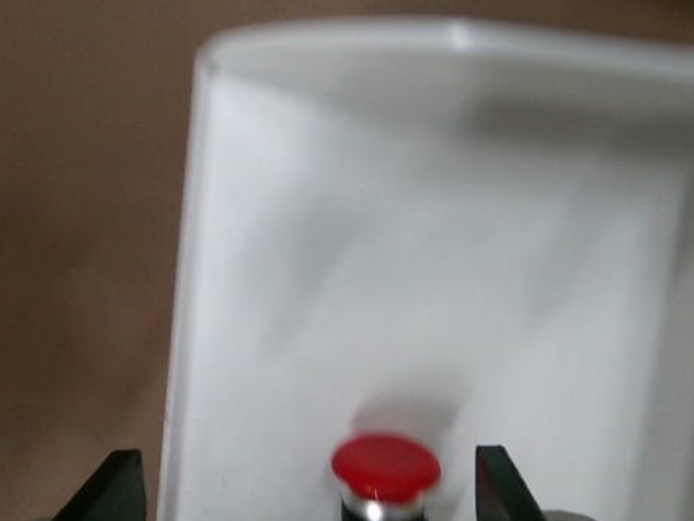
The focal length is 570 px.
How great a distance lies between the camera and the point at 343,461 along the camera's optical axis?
24.8 centimetres

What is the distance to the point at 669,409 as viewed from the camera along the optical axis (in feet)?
0.900

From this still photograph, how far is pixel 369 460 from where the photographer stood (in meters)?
0.249

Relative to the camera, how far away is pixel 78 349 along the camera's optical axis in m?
0.366

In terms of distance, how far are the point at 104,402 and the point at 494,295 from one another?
266 millimetres

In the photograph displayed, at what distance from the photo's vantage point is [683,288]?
265 mm

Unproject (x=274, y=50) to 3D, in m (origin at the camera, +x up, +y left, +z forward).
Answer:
(0.071, 0.024, 0.190)

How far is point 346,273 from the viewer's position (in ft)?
0.828

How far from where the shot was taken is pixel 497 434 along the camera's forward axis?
0.276 meters

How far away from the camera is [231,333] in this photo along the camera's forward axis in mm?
239

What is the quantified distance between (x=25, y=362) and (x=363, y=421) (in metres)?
0.240

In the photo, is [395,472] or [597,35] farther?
[597,35]

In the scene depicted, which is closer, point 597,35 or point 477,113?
point 477,113

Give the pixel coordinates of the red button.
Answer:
(385,483)

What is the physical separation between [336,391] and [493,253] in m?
0.097

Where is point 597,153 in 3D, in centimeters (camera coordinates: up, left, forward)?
(4.8, -11.3, 25.2)

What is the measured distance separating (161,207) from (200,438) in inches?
6.64
